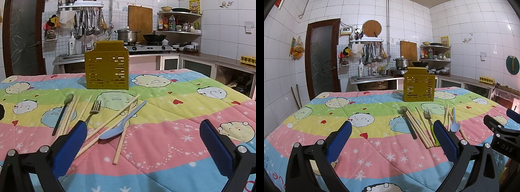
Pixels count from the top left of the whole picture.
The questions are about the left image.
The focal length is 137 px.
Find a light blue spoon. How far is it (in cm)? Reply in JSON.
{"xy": [120, 126], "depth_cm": 25.0}
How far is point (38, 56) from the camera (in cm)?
136.9
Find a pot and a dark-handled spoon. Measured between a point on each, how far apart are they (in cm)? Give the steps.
Pot: pixel (129, 36), depth ≈ 154.9 cm
Dark-handled spoon: pixel (62, 112), depth ≈ 29.2 cm
Gap in the image plane ≈ 60.4 cm
Depth gap = 154.9 - 29.2 = 125.7 cm
Total distance = √(gap in the image plane² + depth gap²) = √(60.4² + 125.7²) = 139.5 cm
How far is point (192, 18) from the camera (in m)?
2.046
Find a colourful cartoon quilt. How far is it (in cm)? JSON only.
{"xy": [186, 112], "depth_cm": 30.7}
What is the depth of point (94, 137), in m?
0.228
